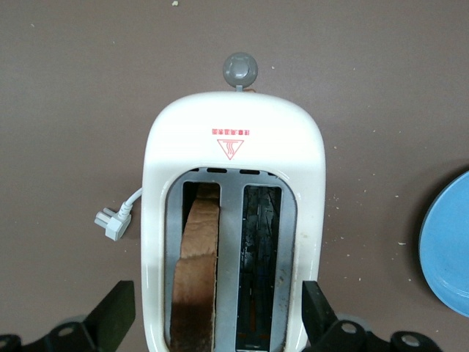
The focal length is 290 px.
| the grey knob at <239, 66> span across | 2.4 centimeters. |
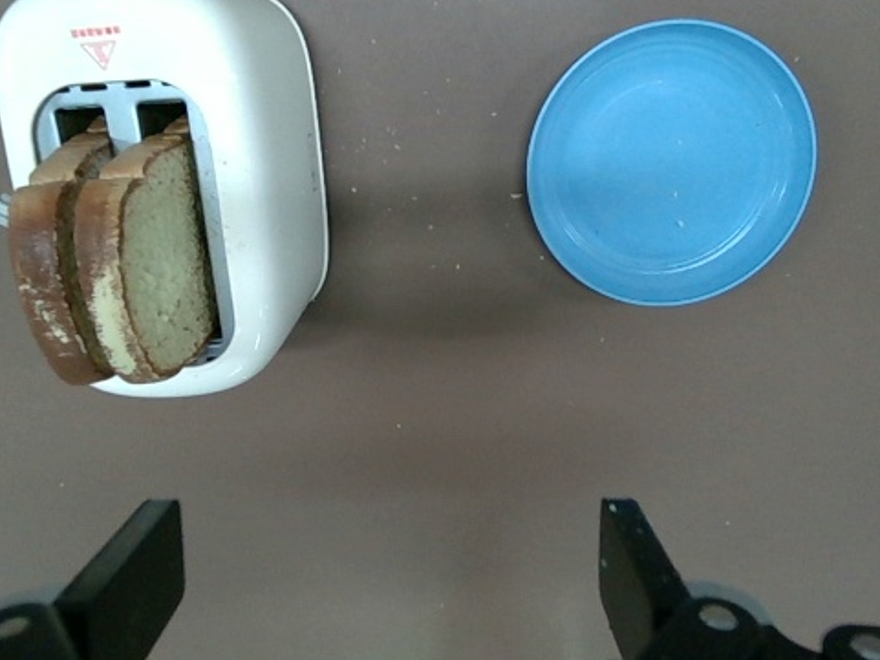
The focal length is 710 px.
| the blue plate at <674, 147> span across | 19.7 centimeters. |
